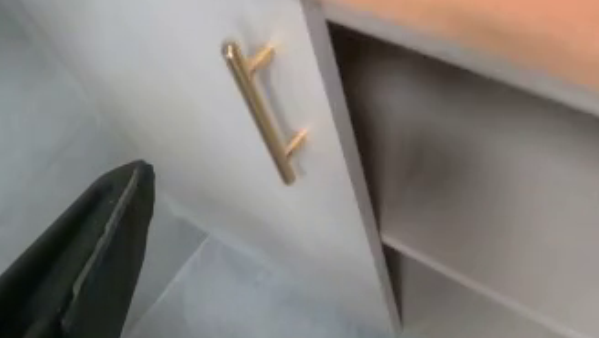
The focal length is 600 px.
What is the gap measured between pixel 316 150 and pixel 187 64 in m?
0.13

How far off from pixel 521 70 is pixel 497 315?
0.63 metres

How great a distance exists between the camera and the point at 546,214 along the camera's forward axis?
559 mm

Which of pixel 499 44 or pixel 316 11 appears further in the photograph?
pixel 316 11

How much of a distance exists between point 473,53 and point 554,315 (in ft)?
1.16

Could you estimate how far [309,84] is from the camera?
399mm

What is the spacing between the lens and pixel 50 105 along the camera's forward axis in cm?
76.9

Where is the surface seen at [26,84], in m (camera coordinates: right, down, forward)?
(-0.321, -0.099, 0.735)

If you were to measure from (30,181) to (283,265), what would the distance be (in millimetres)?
372

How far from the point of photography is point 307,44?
36.0cm

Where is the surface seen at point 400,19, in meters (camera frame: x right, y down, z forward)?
(0.045, -0.065, 0.261)

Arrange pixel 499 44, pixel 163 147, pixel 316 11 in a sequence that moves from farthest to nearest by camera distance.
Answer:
pixel 163 147 > pixel 316 11 > pixel 499 44

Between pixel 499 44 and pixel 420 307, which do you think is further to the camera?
pixel 420 307

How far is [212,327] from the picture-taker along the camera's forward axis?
1.00 metres

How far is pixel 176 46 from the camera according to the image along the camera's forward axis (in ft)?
1.61

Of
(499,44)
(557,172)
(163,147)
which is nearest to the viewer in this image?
(499,44)

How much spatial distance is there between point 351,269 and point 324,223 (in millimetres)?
106

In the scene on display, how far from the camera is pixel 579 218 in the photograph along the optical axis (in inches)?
21.61

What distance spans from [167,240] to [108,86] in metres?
0.39

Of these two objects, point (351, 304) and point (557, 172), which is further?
point (351, 304)

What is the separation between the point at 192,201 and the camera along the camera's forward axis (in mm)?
931

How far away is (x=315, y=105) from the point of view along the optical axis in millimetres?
415

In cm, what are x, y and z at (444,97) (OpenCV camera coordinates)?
(16.0, -7.8, 64.9)
